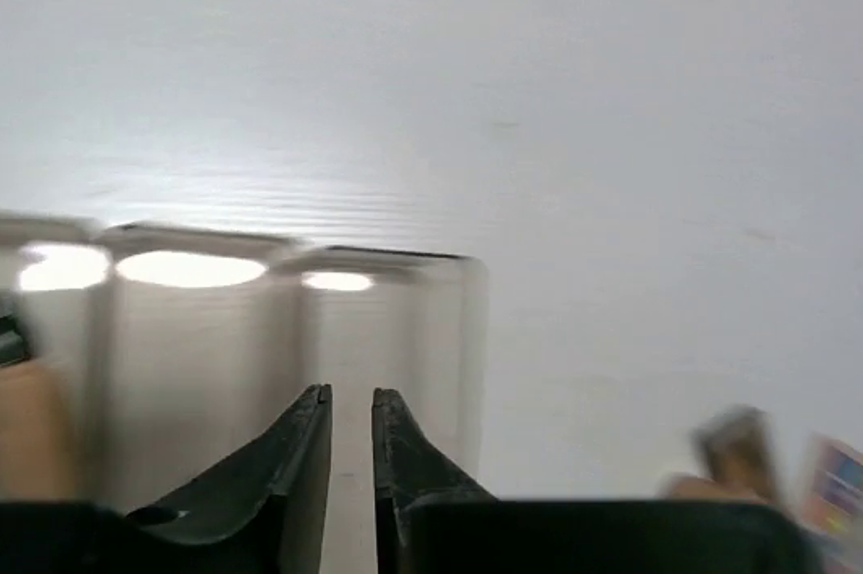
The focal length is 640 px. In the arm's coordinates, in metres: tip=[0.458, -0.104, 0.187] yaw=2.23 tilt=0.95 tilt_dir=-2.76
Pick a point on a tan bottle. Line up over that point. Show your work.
Tan bottle: pixel (20, 399)
Going straight down, the gripper lands at: (238, 368)
Gap right in the image ≈ -0.090 m
Gap up in the image ≈ -0.010 m
Image right, in the arm's axes = (cos(yaw), sin(yaw)) = (cos(2.23), sin(2.23)) = (-0.612, 0.790)
Image up, in the arm's axes = (-sin(yaw), cos(yaw)) = (-0.790, -0.612)
Move = gap right * image right + gap up * image up = -0.090 * (-0.612, 0.790) + (-0.010) * (-0.790, -0.612) = (0.063, -0.065) m
Goal = tip + move = (0.458, -0.104) + (0.063, -0.065) = (0.521, -0.169) m
Distance to move = sqrt(0.063^2 + (-0.065)^2) = 0.091 m
Lined up to begin with (within 0.02 m)? 0.091 >= 0.02, so no
